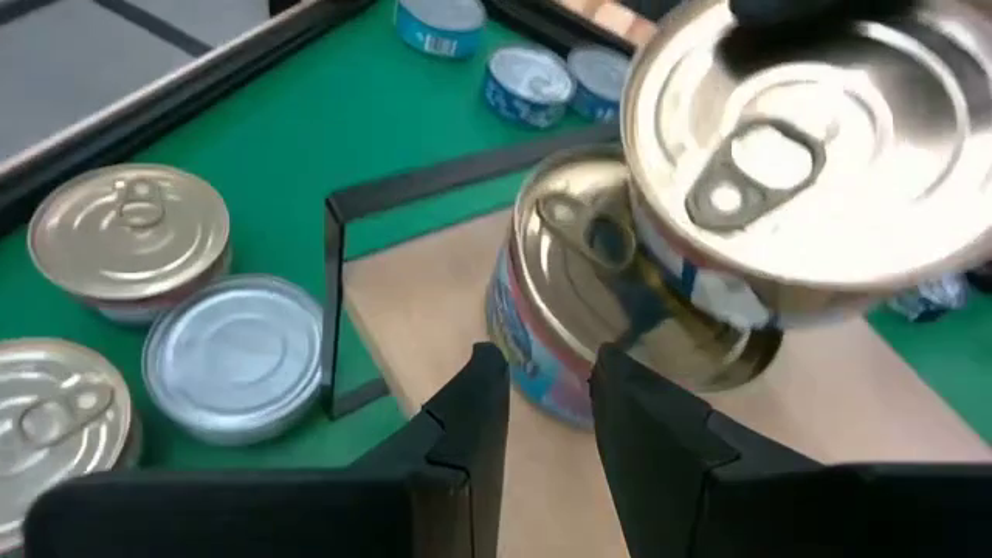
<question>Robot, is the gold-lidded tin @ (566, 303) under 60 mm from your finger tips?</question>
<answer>Yes.</answer>
